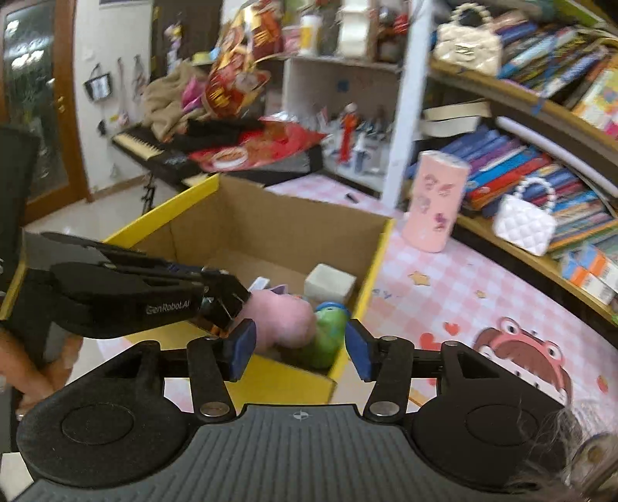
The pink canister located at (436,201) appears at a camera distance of 41.5 cm.
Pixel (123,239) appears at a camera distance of 24.6 cm.
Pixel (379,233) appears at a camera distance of 31.2 cm.
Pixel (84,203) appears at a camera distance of 200.6 cm.
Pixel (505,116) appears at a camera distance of 42.0 cm.
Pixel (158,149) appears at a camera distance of 79.5 cm.
